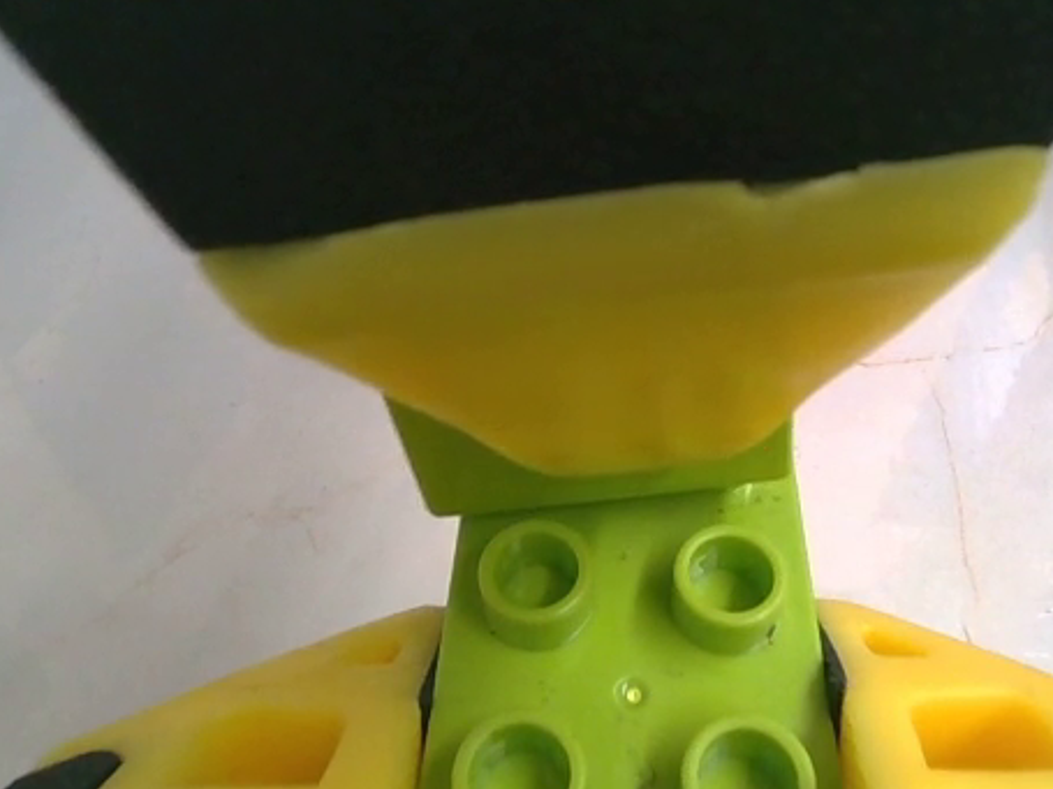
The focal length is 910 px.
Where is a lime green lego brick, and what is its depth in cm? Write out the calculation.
Location: (628, 716)
Endpoints: (431, 716), (820, 672)
Size in the image = √((820 - 431)² + (716 - 672)²) = 391 px
Physical size ≈ 3.0 cm
Distance = focal length × physical size / size in the image = 910 × 3.0 / 391 = 7.0 cm
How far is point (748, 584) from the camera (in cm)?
7.5
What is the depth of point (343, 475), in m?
0.21
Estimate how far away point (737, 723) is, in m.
0.06
